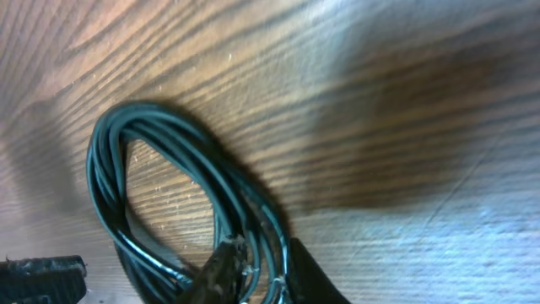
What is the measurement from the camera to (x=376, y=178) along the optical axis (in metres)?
0.093

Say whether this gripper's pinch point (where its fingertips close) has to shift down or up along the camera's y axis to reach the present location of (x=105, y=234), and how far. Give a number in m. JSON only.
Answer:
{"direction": "down", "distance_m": 0.026}

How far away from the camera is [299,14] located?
0.086 meters

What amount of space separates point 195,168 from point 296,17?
7.2 centimetres

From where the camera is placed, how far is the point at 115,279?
0.217 m

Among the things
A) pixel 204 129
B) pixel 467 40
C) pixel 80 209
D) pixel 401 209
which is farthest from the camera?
pixel 80 209

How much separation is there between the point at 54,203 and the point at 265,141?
0.689 ft

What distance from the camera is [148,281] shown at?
0.547ft

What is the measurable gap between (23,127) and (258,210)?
0.196 m

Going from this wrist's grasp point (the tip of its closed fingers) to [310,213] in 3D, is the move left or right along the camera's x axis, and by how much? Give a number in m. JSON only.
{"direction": "right", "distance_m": 0.017}

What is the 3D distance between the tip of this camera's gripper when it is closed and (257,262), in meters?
0.035

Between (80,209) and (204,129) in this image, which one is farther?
(80,209)

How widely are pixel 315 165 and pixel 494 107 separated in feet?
0.180

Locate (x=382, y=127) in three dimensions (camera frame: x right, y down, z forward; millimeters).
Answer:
(37, -7, 87)

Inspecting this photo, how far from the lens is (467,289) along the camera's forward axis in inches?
3.62

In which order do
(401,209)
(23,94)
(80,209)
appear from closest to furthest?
1. (401,209)
2. (23,94)
3. (80,209)

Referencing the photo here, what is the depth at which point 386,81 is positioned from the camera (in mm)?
82

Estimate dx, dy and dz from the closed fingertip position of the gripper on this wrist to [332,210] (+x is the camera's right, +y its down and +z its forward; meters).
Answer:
(0.025, -0.012, 0.011)

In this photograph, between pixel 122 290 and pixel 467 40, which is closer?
pixel 467 40

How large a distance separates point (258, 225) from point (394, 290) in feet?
0.195

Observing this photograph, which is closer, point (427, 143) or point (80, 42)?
point (427, 143)

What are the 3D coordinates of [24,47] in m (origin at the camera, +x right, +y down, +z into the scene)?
(-0.146, -0.062, 0.163)

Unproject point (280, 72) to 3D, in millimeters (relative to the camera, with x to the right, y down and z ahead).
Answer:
(5, -27, 96)

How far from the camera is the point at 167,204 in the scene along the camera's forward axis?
5.95 inches

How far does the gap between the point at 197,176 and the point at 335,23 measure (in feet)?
0.263

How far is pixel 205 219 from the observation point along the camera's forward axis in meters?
0.141

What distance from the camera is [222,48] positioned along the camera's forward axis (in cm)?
10.3
